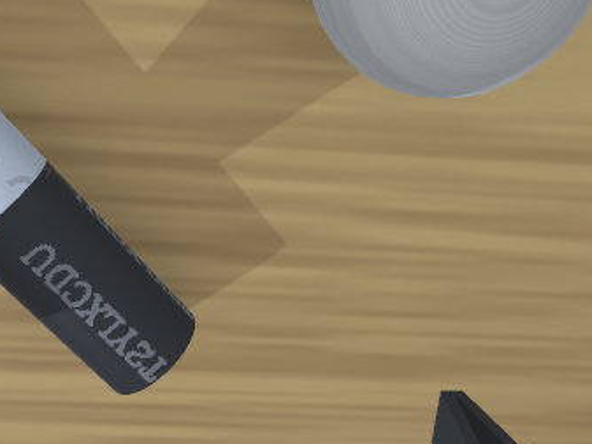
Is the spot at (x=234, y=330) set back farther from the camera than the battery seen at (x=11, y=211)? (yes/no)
Yes
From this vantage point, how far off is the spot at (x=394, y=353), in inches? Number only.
6.2
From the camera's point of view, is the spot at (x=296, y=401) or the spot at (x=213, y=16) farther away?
spot at (x=296, y=401)
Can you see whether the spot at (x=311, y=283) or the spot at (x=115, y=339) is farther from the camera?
spot at (x=311, y=283)
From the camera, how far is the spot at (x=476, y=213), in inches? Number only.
5.8
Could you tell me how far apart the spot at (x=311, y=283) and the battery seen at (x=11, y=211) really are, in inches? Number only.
2.5
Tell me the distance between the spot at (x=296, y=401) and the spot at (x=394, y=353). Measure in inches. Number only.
0.9
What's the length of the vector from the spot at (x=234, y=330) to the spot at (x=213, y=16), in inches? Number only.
2.5
